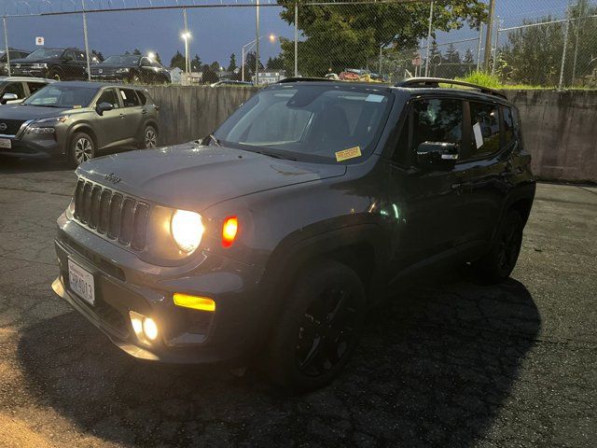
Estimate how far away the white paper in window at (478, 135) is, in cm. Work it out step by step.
Edges: (476, 122), (480, 148)
True size ≈ 20.2 cm
Apparent size = sqrt((480 - 476)^2 + (148 - 122)^2) = 26 px
Focal length ≈ 500 px
Distance = focal length * true size / apparent size = 500 * 20.2 / 26 = 388.5 cm
